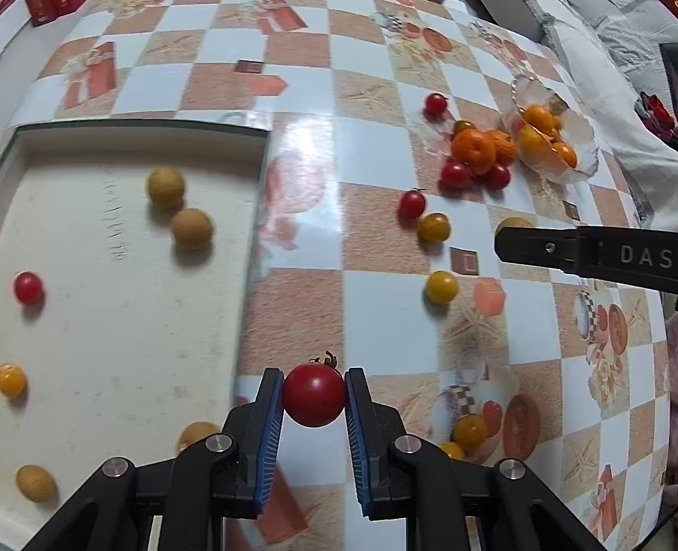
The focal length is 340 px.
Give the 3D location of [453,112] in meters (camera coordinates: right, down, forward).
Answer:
(0.113, -0.158, 0.294)

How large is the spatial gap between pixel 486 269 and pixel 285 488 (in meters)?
0.203

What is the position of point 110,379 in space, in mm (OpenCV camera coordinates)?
(-128, 58, 156)

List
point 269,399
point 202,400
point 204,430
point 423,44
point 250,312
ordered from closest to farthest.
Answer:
point 269,399 → point 204,430 → point 202,400 → point 250,312 → point 423,44

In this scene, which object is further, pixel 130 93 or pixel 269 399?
pixel 130 93

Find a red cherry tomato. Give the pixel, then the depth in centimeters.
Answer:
[314,395], 10.2 centimeters

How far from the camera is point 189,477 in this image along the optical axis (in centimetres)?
5.9

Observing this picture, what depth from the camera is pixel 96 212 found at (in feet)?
0.595

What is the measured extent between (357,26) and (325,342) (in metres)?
0.341

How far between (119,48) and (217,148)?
0.666ft

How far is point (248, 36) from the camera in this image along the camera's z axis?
0.891ft

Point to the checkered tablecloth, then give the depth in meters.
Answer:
[367, 50], 0.297 meters

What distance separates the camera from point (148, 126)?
183mm

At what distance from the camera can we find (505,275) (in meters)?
0.245

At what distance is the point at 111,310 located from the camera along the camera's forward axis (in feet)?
0.548

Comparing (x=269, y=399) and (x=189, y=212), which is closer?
(x=269, y=399)

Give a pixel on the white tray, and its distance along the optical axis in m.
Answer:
(112, 134), 0.182 m

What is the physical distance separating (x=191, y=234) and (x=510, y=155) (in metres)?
0.258

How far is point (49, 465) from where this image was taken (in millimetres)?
125

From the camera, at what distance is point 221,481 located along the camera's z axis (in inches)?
2.51
